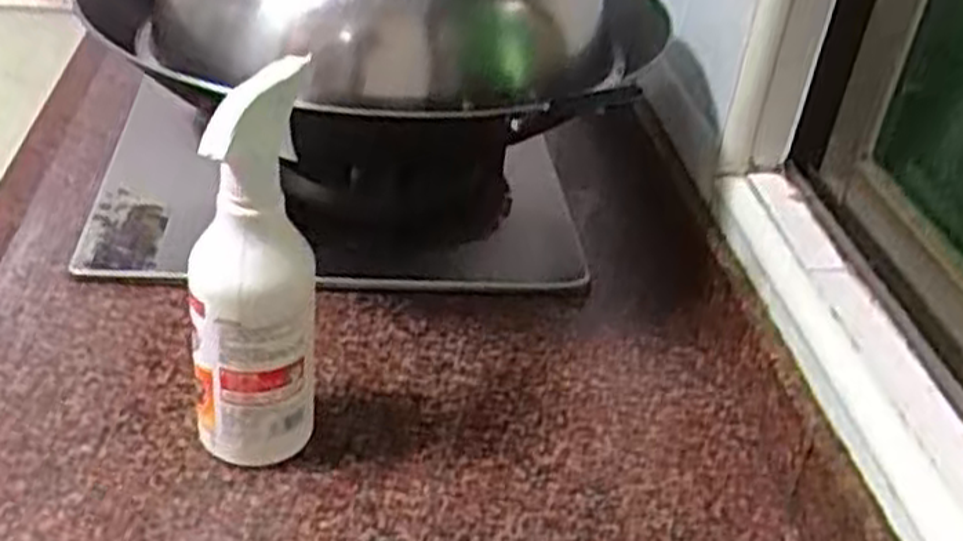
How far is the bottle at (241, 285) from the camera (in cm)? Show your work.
Edge pixels: (256, 72), (253, 467)
Real size ≈ 22.8 cm
Size in the image = sqrt((256 - 253)^2 + (467 - 72)^2) = 395 px
Focal length ≈ 1010 px
Distance from the camera = focal length * real size / size in the image = 1010 * 22.8 / 395 = 58.3 cm
